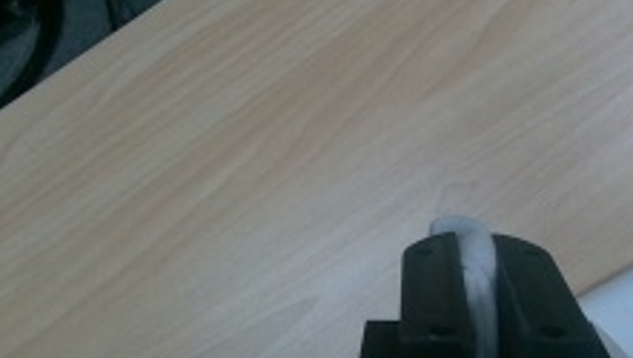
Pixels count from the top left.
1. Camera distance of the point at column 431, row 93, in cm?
28.7
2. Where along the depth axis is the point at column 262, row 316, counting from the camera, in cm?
27.5
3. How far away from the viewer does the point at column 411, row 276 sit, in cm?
9.3
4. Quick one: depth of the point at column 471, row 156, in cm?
26.8
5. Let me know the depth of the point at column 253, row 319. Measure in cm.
27.6
